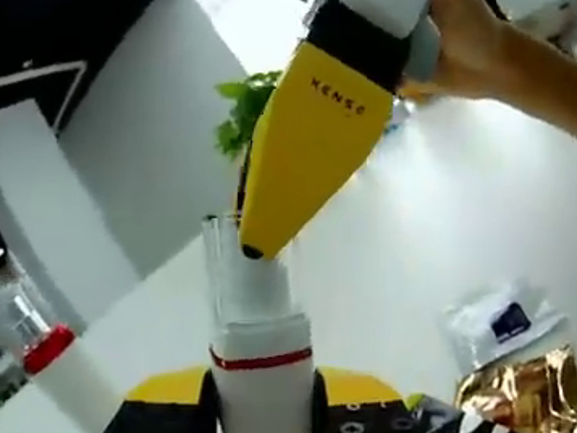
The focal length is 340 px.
Measured from the camera, the point at <307, 357> is 0.09 metres away.
Looking through the camera, the point at <519, 281> is about 0.17 metres away.
How much farther the point at <204, 46> is than the point at <112, 353> from the camera: 1.83 metres.
The estimated depth of the point at <138, 427> from the camera is 0.07 metres.
